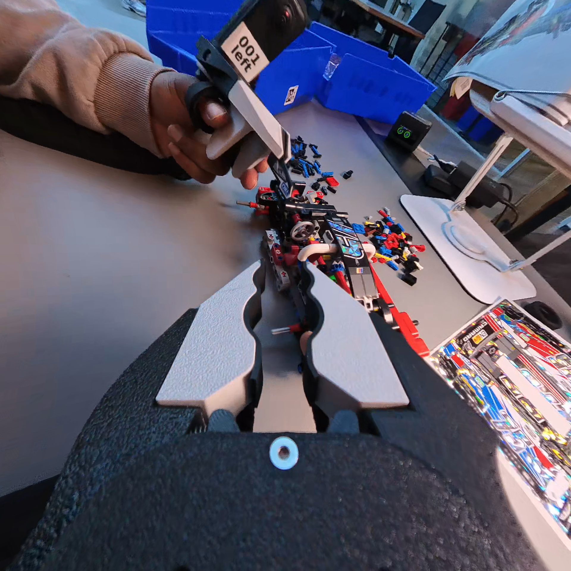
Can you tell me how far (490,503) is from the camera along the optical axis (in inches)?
1.81

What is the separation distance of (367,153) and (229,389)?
22.07 inches

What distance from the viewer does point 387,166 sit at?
0.493 m

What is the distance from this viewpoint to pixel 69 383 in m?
0.151

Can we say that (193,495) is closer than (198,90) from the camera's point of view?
Yes

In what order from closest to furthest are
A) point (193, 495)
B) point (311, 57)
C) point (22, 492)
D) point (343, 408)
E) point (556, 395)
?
point (193, 495)
point (343, 408)
point (22, 492)
point (556, 395)
point (311, 57)

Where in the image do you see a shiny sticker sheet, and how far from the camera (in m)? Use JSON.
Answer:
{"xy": [509, 364], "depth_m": 0.275}

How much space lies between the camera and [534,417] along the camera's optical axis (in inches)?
9.56

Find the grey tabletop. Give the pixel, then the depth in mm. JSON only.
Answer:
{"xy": [108, 247], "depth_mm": 211}

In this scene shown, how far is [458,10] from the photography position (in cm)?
371.2

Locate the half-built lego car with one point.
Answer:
(321, 244)

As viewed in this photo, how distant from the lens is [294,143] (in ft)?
1.382

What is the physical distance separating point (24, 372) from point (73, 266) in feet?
0.270

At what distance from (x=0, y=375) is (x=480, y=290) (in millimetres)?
486

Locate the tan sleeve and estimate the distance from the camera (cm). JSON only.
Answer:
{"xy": [80, 71], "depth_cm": 22.1}

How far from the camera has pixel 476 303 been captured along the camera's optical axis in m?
0.323

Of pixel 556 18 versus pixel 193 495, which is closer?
pixel 193 495

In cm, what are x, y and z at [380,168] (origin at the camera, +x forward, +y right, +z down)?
(47.8, 18.9, -23.4)

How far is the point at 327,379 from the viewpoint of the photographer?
69mm

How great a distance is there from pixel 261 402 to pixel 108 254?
17.8 cm

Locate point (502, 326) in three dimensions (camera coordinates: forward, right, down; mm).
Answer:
(302, 274, 52)
